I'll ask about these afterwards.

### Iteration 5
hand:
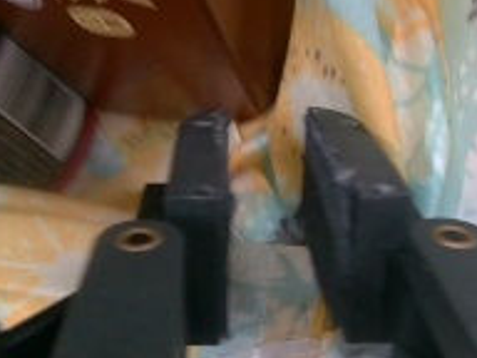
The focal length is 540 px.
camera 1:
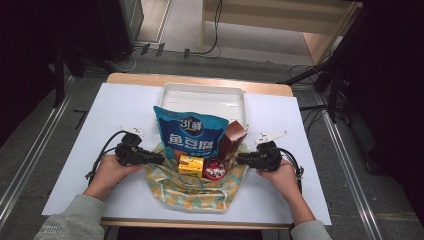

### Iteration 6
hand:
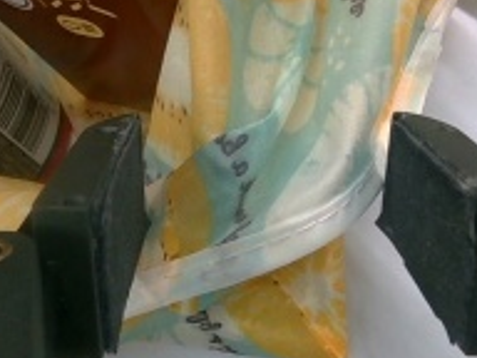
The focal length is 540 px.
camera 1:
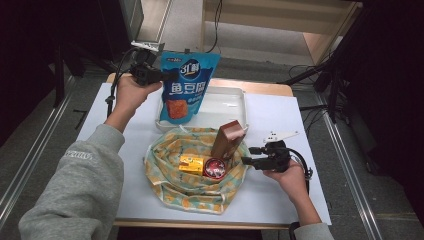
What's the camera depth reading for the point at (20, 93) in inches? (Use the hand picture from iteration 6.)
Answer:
5.7 inches.
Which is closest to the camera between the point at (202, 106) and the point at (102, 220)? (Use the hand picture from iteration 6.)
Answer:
The point at (102, 220).
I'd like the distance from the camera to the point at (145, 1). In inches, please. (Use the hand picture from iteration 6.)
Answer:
4.1 inches.
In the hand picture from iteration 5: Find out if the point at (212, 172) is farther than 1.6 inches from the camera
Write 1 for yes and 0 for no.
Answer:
1
